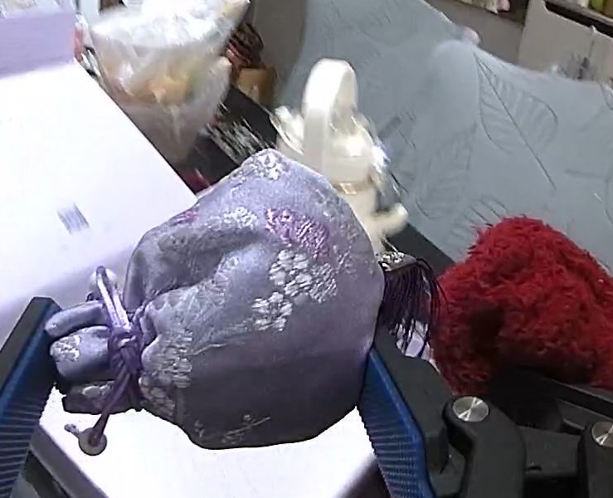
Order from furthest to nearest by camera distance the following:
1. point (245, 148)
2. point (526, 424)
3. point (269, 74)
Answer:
point (269, 74), point (245, 148), point (526, 424)

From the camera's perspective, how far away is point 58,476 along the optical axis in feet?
0.831

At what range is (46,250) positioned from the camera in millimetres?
317

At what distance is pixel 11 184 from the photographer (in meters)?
0.327

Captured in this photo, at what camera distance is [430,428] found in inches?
3.20

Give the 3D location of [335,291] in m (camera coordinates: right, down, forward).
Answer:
(0.006, 0.008, 0.097)

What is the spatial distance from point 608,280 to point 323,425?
98 mm

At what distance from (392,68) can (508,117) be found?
0.361 m

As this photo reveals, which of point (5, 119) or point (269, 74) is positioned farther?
point (269, 74)

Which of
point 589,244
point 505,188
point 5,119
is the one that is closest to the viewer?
point 5,119

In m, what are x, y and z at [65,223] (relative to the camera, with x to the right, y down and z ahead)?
(-0.172, -0.015, 0.337)

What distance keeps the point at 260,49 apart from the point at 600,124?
7.087ft

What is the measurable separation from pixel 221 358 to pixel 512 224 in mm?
96

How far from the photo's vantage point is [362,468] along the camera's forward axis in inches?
10.19

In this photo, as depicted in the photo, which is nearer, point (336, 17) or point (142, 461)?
point (142, 461)

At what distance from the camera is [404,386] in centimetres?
9.2

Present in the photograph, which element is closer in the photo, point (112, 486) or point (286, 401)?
point (286, 401)

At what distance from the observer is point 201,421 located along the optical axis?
0.094 metres

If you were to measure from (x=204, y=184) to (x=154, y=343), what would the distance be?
1.606 ft

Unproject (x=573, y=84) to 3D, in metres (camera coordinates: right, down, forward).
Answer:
(0.354, -0.191, 0.568)

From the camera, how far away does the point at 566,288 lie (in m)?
0.125

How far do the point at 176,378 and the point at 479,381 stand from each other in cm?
8.6

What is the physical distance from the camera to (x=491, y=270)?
5.30 inches
